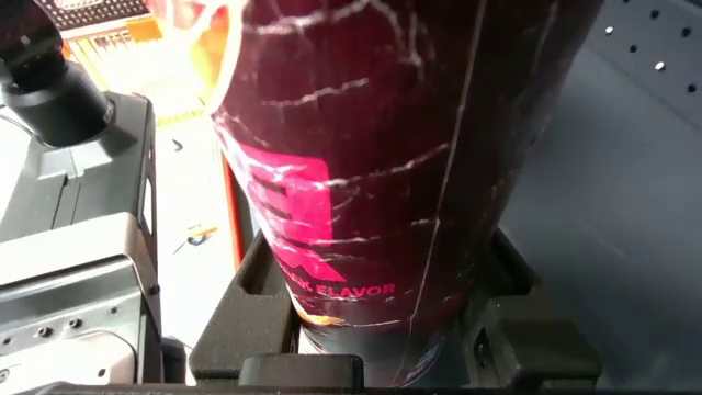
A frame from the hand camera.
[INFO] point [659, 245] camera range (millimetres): 192
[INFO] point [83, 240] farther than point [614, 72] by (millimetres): 53
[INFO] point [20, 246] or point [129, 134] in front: point [20, 246]
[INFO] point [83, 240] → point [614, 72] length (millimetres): 471
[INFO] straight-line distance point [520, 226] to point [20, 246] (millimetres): 413
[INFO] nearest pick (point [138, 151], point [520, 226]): point [520, 226]
